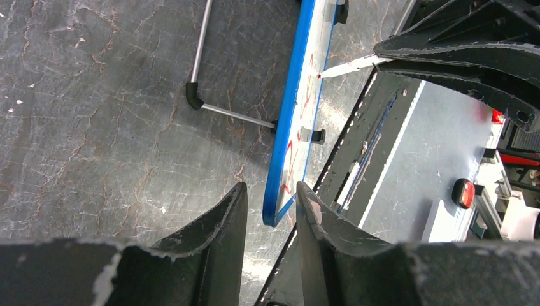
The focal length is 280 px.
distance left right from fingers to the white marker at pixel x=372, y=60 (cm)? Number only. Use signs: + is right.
+8.3
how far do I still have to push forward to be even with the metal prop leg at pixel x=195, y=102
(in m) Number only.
0.121
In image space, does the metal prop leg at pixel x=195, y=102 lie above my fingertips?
yes
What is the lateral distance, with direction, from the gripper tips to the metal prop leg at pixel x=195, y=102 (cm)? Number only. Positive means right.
-7.1
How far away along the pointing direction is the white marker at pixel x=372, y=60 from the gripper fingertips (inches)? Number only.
4.8
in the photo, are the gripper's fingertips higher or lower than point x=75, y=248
higher
